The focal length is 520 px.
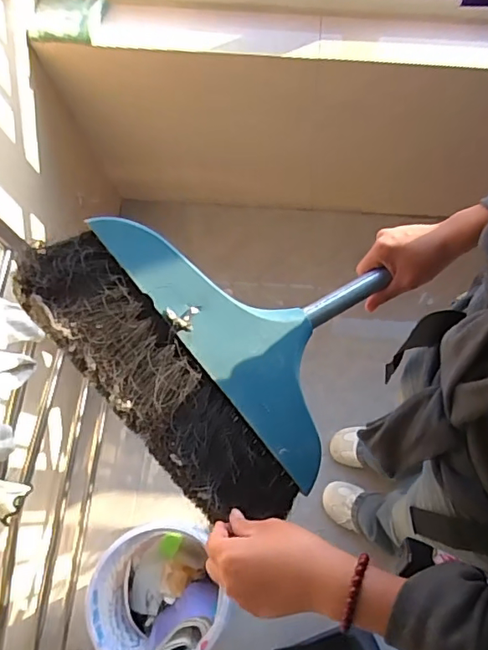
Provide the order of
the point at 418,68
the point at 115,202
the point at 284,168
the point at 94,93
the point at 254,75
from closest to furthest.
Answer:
the point at 418,68 → the point at 254,75 → the point at 94,93 → the point at 284,168 → the point at 115,202

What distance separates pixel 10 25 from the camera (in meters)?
1.080

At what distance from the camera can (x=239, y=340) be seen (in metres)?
0.503

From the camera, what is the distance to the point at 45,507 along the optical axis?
49.44 inches

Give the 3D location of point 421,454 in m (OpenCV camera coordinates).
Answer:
(0.162, 0.116, 0.447)

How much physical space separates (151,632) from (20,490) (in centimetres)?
46.4

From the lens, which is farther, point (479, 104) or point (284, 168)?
point (284, 168)

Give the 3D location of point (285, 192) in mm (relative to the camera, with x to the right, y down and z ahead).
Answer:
(133, -382, 1487)

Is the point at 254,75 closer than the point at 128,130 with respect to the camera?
Yes

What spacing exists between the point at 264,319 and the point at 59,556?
3.595 feet

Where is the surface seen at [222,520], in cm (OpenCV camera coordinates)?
(-1.6, 18.4, 49.6)

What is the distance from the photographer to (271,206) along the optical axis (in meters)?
1.548

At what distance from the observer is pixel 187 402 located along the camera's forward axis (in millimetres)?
485

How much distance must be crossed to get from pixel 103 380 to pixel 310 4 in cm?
92.3

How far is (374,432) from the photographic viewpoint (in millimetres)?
521

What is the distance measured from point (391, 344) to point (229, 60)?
782mm

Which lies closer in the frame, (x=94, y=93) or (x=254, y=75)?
(x=254, y=75)

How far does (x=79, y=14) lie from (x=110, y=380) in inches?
37.60

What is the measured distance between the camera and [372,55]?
1031mm

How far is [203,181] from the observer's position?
4.880 feet

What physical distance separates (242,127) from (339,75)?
0.298 meters

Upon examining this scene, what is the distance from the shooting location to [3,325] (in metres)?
0.891

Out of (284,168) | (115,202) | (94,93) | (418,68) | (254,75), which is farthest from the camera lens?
(115,202)
